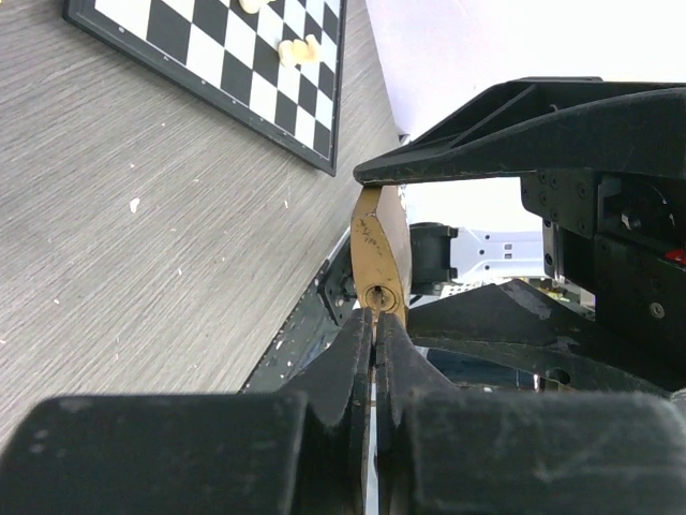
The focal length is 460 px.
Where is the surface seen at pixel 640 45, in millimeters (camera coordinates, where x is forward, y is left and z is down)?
(602, -409, -292)

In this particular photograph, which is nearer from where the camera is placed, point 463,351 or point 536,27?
point 463,351

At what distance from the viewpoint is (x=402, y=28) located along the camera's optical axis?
2.304 feet

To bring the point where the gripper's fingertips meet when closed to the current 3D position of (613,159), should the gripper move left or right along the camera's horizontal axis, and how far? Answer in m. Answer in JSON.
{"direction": "right", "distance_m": 0.071}

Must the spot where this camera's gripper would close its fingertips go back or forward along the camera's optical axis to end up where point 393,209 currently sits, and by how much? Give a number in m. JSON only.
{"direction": "forward", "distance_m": 0.041}

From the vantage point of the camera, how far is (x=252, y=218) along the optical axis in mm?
452

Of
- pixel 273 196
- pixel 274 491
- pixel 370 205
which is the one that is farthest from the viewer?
pixel 273 196

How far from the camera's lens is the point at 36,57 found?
283 mm

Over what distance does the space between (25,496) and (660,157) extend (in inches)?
5.67

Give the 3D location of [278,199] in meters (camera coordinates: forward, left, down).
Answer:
(0.490, 0.066, -0.061)

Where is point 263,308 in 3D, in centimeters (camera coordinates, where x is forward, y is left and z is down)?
(46.4, 7.8, 5.0)

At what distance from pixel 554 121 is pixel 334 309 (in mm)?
455

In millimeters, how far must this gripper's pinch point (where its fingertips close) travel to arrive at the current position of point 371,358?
49

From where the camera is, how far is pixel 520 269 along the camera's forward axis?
19.75 inches

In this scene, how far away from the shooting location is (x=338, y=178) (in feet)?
1.98

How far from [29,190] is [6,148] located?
24 millimetres

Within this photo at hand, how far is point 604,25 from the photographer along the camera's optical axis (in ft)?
1.98

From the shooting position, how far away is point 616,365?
158mm

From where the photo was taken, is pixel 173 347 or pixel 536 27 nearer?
pixel 173 347

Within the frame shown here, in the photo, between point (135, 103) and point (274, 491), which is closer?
point (274, 491)

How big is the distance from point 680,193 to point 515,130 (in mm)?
59

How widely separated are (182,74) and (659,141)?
1.069 feet

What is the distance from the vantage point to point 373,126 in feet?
2.31

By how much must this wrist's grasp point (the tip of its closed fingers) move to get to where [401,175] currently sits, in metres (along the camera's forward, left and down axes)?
(0.027, -0.014, -0.050)

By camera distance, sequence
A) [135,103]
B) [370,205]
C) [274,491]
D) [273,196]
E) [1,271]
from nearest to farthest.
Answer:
[274,491] → [370,205] → [1,271] → [135,103] → [273,196]

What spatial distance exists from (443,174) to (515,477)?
5.77 inches

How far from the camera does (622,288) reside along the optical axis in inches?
6.50
